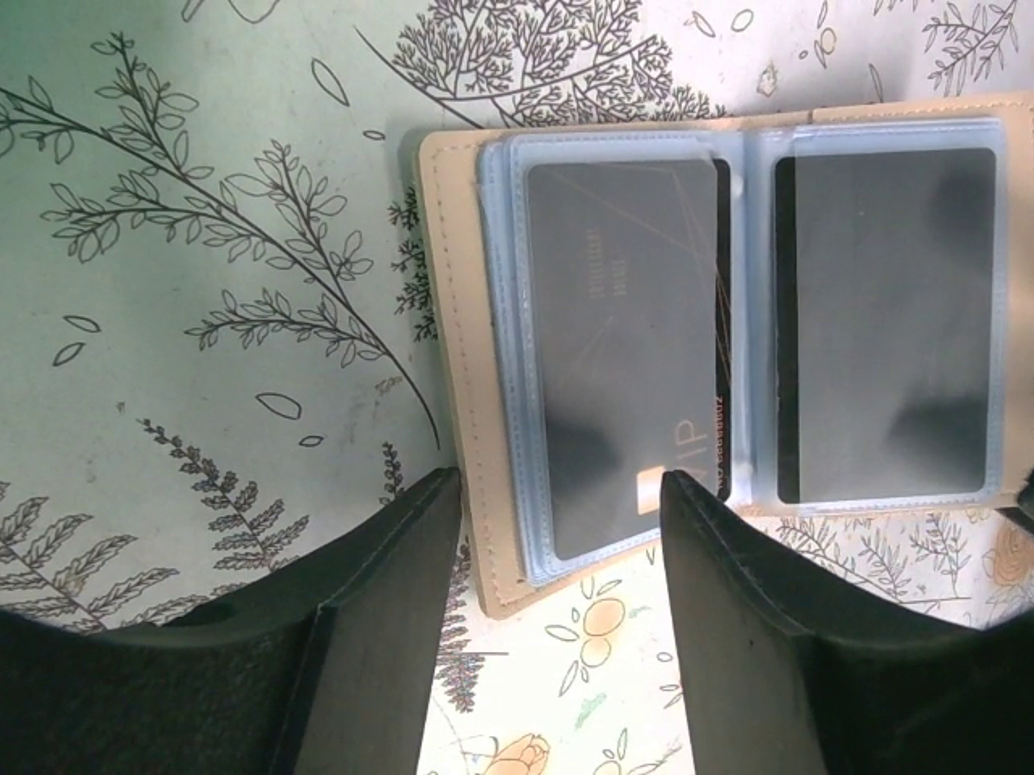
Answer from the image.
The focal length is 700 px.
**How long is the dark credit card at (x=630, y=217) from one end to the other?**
~8.2 centimeters

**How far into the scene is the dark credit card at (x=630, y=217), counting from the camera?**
~14.5 centimeters

